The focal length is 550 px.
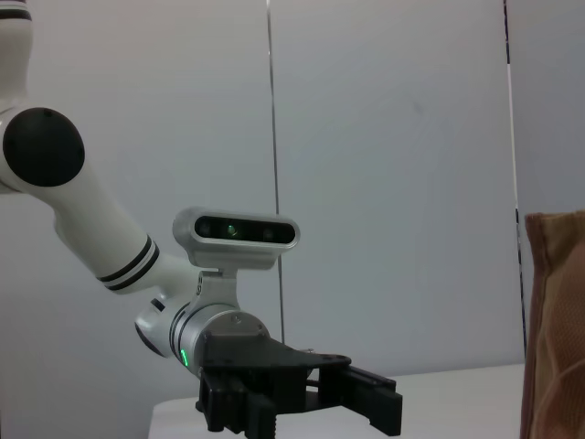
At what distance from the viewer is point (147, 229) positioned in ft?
2.688

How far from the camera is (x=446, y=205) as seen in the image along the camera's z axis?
902 mm

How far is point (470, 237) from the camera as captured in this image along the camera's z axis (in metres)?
0.907

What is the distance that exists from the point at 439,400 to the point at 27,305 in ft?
1.955

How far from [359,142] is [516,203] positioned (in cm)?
28.4

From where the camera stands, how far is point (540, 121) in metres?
0.865

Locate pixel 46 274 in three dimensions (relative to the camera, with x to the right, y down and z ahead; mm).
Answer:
(-364, 78, 805)

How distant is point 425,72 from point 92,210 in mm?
636

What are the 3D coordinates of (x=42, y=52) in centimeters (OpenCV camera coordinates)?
(-36.4, -23.9, 79.4)

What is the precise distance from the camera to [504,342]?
913mm

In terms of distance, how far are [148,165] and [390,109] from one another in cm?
38.8

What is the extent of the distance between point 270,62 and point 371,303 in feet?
1.340

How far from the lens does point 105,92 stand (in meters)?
0.810

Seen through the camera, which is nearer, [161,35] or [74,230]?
[74,230]

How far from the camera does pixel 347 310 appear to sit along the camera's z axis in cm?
87.4

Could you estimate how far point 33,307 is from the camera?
2.625ft

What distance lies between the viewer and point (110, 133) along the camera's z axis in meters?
0.811

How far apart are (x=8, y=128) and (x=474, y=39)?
75.2 centimetres

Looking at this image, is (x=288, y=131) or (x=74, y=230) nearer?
(x=74, y=230)

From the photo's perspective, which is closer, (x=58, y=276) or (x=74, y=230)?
(x=74, y=230)

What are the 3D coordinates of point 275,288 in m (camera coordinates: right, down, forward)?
(-0.036, 0.105, 0.856)
